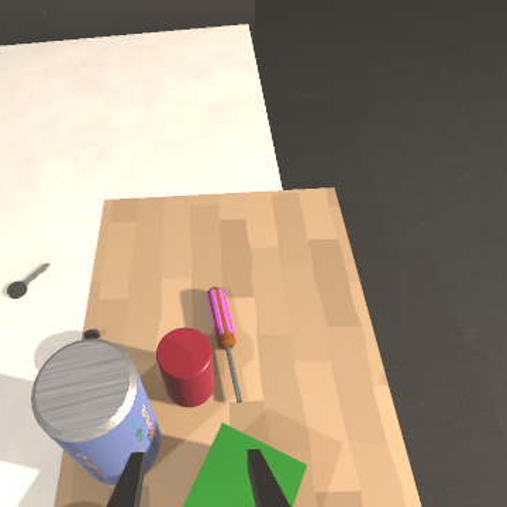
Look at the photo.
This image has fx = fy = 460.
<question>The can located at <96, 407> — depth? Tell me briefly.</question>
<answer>Estimated at 270 mm.</answer>
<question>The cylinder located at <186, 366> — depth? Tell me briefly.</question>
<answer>Estimated at 344 mm.</answer>
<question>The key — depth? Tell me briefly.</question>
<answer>Estimated at 477 mm.</answer>
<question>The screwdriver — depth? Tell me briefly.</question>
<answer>Estimated at 411 mm.</answer>
